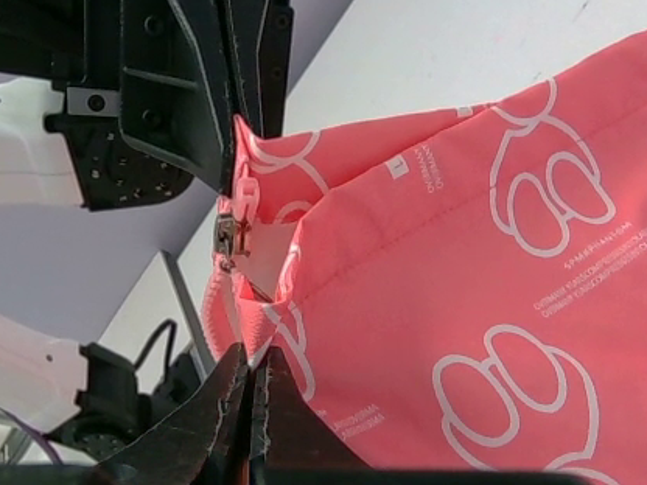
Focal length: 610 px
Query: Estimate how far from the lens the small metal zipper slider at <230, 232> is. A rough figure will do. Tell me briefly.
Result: Depth: 16 centimeters.
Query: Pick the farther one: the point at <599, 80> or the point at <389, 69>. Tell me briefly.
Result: The point at <389, 69> is the farther one.
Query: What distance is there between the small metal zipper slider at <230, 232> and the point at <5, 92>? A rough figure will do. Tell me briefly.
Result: Close to 22 centimeters.
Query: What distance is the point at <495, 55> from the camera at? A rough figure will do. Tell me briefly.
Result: Somewhere near 49 centimeters.
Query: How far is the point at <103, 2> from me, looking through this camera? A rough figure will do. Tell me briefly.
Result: Around 21 centimeters.
